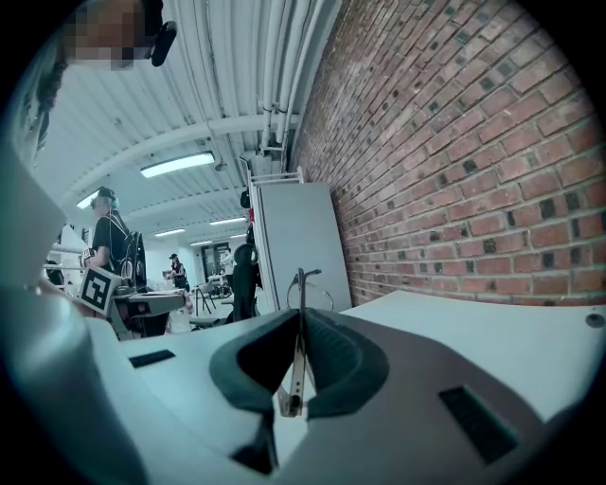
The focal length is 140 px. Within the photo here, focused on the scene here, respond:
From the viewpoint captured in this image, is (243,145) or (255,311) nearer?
(255,311)

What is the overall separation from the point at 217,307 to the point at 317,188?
353.3 centimetres

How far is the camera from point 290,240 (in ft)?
2.873

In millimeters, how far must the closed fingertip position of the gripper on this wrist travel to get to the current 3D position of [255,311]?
1165

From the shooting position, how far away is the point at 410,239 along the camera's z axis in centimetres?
50.4

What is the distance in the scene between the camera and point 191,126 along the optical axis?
4.062 ft

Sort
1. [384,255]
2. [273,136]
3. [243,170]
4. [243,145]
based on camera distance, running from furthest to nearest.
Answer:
[243,170] → [243,145] → [273,136] → [384,255]

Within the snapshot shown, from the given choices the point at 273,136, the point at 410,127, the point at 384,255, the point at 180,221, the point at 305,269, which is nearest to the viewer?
the point at 410,127

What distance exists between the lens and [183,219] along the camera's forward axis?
313.9cm

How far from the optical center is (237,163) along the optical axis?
231.4cm

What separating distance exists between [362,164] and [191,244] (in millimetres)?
4257

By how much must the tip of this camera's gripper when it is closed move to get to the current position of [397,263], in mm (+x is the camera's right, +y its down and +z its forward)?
(448, 58, 478)

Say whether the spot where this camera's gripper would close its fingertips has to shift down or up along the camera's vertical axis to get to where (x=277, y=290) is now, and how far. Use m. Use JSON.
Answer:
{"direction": "down", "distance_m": 0.247}

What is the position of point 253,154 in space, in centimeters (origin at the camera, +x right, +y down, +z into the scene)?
(-76.6, -134.3, 199.6)

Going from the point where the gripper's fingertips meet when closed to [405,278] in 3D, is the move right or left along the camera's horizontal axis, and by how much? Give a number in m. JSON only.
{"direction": "right", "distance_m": 0.468}

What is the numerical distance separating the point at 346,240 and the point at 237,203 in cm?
311.5

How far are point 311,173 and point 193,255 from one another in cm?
382.3

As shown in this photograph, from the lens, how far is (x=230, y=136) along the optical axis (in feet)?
5.595

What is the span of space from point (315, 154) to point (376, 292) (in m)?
1.251

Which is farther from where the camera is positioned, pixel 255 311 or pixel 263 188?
pixel 255 311

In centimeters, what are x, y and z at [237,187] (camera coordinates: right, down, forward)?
(-152.9, -125.0, 309.5)

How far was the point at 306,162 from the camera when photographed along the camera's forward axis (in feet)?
4.997

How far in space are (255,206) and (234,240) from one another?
2.981 meters

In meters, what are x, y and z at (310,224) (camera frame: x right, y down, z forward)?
(0.053, -0.097, 0.917)

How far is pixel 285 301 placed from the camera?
80.8 cm

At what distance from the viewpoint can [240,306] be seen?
944 millimetres

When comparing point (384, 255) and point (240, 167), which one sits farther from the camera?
point (240, 167)
